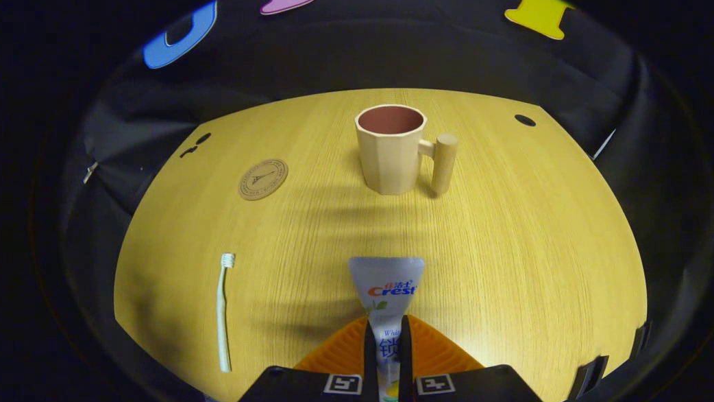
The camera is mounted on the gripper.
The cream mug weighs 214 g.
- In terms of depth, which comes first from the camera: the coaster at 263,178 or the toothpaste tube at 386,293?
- the toothpaste tube
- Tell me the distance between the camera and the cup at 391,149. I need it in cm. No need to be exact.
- 21 cm
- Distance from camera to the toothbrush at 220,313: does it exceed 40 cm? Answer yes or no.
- no
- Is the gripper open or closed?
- The gripper is closed around a toothpaste tube.
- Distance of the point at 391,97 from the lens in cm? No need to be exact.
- 45 cm
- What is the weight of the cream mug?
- 214 g
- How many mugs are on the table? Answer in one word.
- One
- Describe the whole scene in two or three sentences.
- A gripper with orange and black fingers holds a Crest toothpaste tube over a light wooden table. On the table are a cream mug with a reddish-brown inside, a round brown coaster and a pale toothbrush. Dark material surrounds the table, with some colourful shapes along the top of the view.
